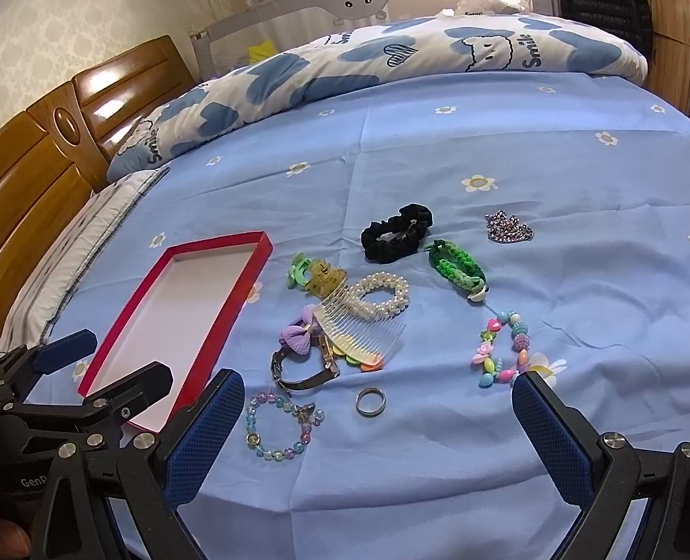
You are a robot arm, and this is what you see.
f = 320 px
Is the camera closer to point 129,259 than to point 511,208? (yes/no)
No

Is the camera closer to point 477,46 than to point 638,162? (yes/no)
No

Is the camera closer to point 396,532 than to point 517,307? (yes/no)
Yes

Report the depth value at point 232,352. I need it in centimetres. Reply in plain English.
It's 31.8 cm away.

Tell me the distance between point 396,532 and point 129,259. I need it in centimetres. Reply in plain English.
About 66.6 cm, straight-line.

